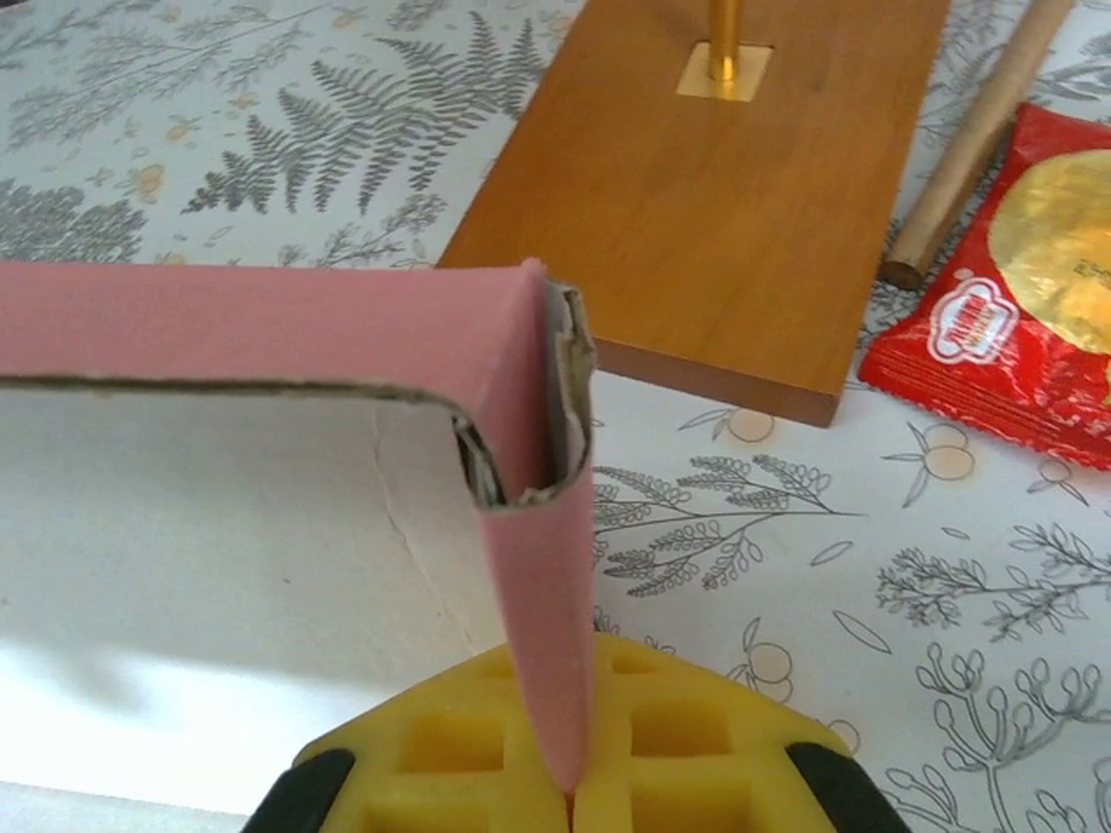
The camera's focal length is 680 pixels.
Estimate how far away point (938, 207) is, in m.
0.182
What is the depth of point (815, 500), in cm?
16.8
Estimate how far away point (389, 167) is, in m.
0.255
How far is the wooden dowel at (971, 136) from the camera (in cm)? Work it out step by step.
Physical span ≈ 1.2 cm
Edge pixels: (958, 128), (997, 151)
Span in pixels = √((997 - 958)² + (151 - 128)²) = 45 px
Depth = focal length × physical span / span in pixels = 680 × 1.2 / 45 = 18.1 cm
